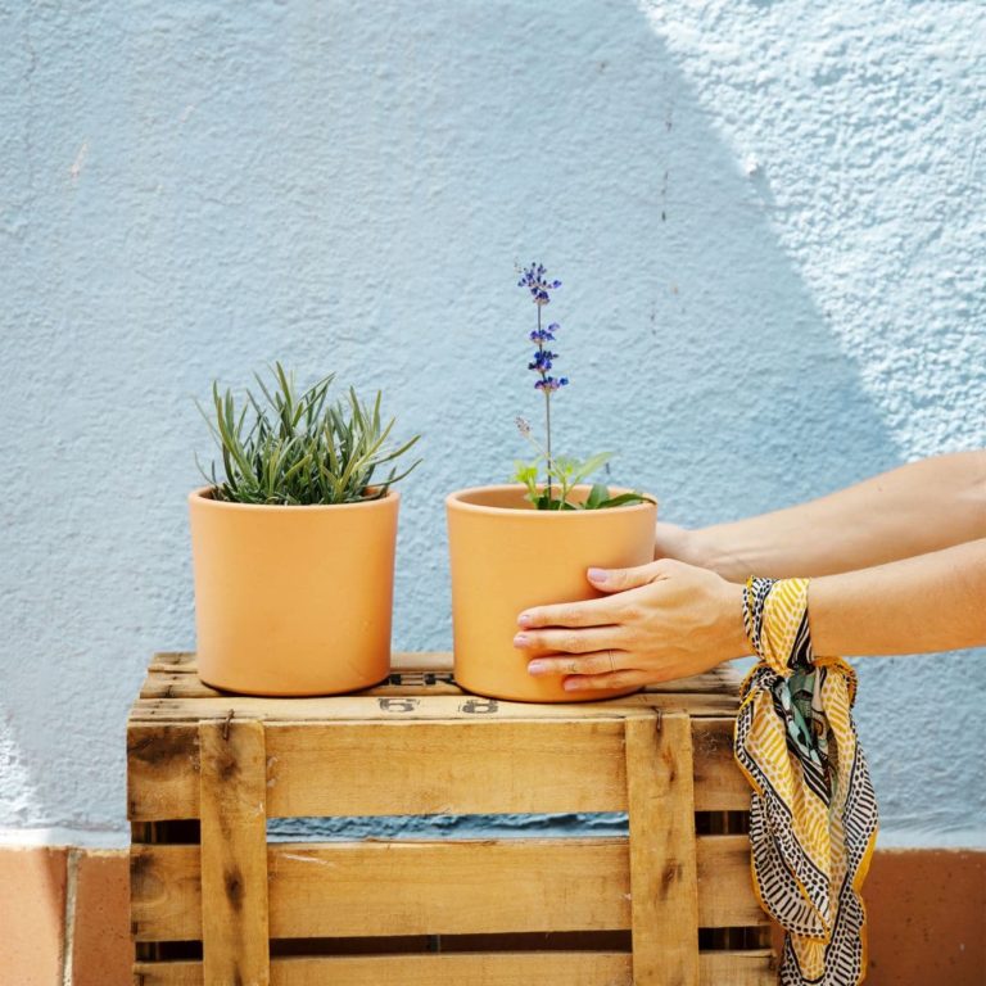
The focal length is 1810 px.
Going by longest dimension, the larger of the wooden crate seen at (441,885) and the terracotta plant pot with lavender seen at (534,546) is the wooden crate.
Going by longest dimension, the larger of the lavender plant seen at (544,456) and the crate plank seen at (439,887) is the crate plank.
The true width of the crate plank seen at (439,887) is 0.07 metres.
The real width of the terracotta plant pot with lavender seen at (534,546) is roughly 0.15 metres.
